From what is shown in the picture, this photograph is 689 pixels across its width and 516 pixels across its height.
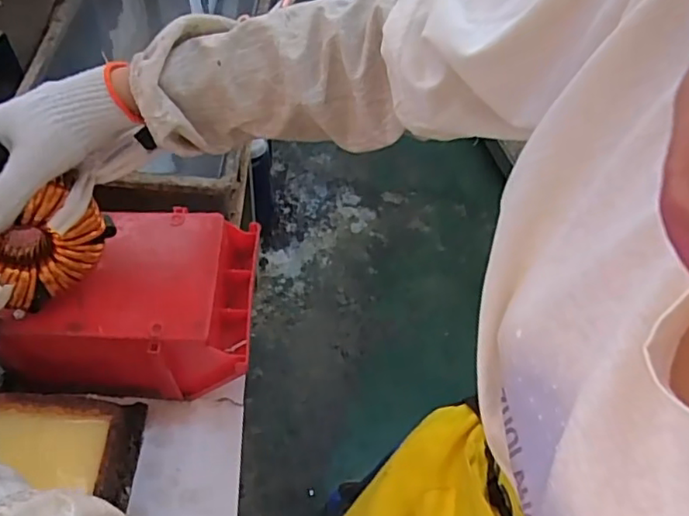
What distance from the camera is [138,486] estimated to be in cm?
51.5

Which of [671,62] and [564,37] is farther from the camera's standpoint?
[564,37]

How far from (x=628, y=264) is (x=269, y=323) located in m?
1.314

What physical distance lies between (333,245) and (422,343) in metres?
0.365

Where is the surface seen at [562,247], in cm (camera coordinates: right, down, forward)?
(10.0, -0.5, 29.7)

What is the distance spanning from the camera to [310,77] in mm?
399

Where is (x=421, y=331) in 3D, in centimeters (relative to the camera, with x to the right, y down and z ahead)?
(19.0, 18.8, 155.9)

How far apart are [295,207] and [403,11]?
138.5 centimetres

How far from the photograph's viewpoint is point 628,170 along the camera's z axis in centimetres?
27.1

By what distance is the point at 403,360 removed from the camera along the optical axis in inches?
59.05

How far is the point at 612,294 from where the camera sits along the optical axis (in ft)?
0.872

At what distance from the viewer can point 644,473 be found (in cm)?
23.9

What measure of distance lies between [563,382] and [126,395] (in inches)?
16.86

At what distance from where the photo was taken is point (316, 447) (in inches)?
53.88

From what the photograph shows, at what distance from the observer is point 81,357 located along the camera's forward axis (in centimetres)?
50.9

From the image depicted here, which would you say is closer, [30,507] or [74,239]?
[30,507]

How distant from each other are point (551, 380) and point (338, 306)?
129.1cm

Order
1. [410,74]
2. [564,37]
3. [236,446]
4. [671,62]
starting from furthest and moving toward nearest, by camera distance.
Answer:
[236,446]
[410,74]
[564,37]
[671,62]

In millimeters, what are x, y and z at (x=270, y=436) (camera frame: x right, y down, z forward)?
(-175, 415, 1368)

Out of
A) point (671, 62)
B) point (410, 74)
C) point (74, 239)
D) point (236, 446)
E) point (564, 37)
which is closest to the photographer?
point (671, 62)

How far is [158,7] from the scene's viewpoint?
0.930m

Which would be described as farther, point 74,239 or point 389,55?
point 74,239

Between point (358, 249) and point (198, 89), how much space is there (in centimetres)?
128.9
